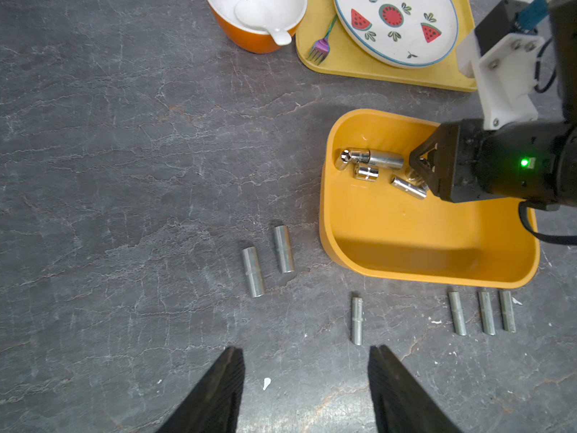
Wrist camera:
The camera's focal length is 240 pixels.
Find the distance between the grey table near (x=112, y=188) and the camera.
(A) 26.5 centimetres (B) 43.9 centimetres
(A) 26.5 centimetres
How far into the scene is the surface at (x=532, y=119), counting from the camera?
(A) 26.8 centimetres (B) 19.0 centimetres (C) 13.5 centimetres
(B) 19.0 centimetres
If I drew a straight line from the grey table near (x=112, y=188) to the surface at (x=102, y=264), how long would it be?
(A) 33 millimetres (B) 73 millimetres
(B) 73 millimetres
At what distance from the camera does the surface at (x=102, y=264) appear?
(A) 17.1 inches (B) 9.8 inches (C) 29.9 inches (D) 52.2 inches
(B) 9.8 inches
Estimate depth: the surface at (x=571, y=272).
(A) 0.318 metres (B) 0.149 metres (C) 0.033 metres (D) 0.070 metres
(A) 0.318 metres
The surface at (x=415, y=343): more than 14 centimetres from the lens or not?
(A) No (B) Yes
(B) Yes
